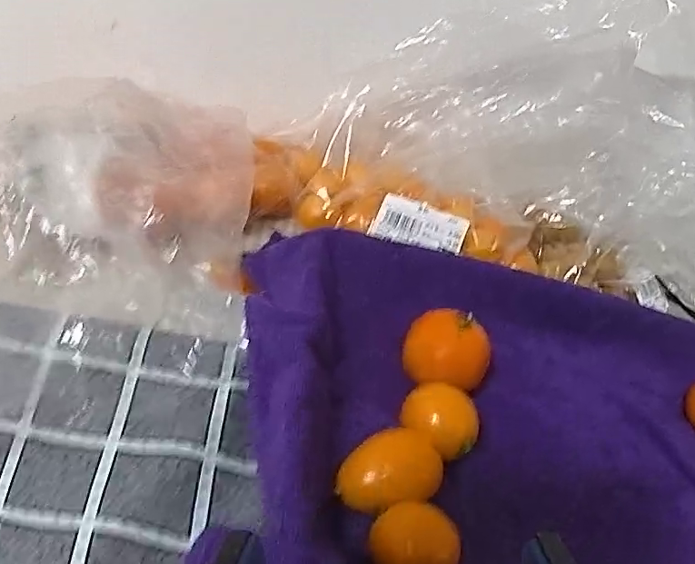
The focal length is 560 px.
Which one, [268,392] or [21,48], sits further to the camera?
[21,48]

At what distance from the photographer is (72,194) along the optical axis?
261mm

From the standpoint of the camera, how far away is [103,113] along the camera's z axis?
284 millimetres

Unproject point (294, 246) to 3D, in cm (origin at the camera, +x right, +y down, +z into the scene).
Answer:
(-2.8, -1.9, 29.8)

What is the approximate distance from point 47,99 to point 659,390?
1.358ft

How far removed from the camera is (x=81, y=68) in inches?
14.87

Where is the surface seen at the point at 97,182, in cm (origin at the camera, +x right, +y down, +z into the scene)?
(-12.9, -5.7, 26.8)

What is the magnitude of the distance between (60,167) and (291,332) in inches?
6.19

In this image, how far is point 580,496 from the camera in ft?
0.768

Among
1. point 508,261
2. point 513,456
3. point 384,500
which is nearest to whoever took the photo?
point 384,500

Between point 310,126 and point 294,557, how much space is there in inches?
11.60

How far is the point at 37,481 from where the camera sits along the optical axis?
0.185 meters

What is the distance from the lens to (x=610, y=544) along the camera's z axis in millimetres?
214

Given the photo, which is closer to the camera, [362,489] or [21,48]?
[362,489]

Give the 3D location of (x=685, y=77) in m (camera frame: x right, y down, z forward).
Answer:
(0.263, -0.181, 0.374)

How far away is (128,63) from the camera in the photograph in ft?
1.241

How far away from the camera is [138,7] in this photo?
355mm

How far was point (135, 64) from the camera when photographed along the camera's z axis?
37.9 cm

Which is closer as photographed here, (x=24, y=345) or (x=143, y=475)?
(x=143, y=475)

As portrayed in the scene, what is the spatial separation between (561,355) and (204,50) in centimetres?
32.1

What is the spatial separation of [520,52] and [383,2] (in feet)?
0.330

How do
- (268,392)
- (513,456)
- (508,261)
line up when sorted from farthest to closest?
(508,261) > (513,456) > (268,392)

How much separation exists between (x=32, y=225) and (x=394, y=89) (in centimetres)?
24.3
